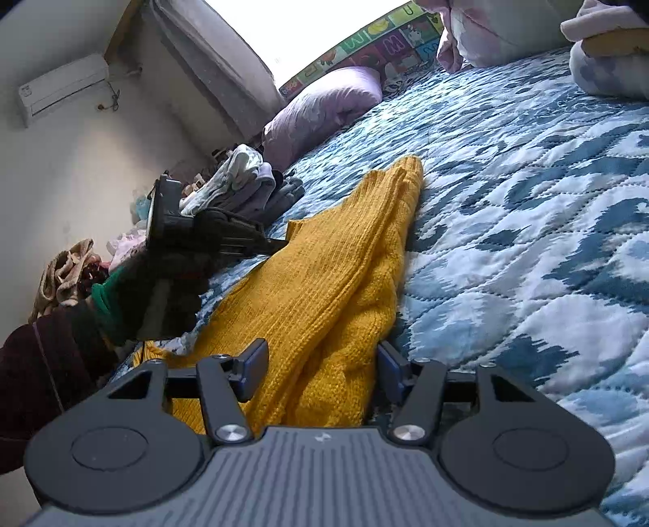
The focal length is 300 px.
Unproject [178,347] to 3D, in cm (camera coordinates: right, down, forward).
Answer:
(-19.0, 10.0, 36.5)

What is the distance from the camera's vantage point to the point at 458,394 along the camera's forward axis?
0.080 metres

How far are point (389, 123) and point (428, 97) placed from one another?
0.160 metres

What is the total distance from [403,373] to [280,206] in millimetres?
513

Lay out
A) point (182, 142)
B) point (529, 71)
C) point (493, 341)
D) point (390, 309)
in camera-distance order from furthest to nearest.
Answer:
point (182, 142) → point (529, 71) → point (390, 309) → point (493, 341)

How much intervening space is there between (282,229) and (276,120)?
1143mm

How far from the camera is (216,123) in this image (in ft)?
6.446

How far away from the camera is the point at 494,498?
35 mm

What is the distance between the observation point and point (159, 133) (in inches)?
79.30

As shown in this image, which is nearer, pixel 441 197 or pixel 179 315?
pixel 441 197

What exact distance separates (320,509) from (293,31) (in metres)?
2.047

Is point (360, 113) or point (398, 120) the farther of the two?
point (360, 113)

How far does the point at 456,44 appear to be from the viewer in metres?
0.727

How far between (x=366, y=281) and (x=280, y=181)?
455 mm

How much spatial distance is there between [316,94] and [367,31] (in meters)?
0.595

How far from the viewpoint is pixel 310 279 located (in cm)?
18.5

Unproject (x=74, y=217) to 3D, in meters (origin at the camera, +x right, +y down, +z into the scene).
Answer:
(-1.588, -0.364, 1.437)

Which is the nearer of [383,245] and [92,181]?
[383,245]

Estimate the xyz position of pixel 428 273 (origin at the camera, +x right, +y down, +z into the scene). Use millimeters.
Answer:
(68, 0, 182)

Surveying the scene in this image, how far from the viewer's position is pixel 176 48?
1495 millimetres

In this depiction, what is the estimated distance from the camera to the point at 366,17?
3.993 ft

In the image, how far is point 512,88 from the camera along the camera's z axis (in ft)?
1.127

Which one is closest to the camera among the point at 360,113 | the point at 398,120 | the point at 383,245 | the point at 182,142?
the point at 383,245
